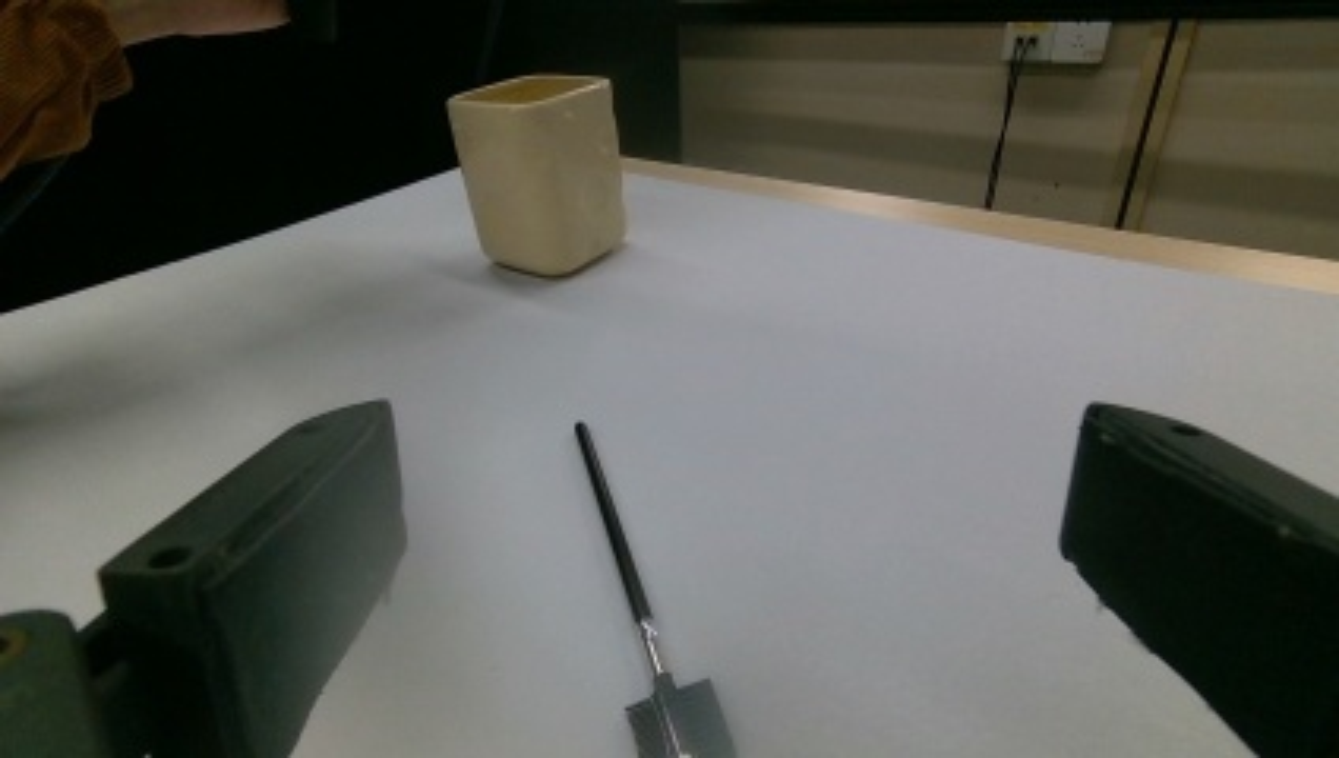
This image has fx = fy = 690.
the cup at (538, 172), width 10.1 cm
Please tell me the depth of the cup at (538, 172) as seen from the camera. 40.2 cm
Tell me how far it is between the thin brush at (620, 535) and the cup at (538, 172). 24.4 cm
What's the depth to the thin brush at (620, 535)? 24.4 cm
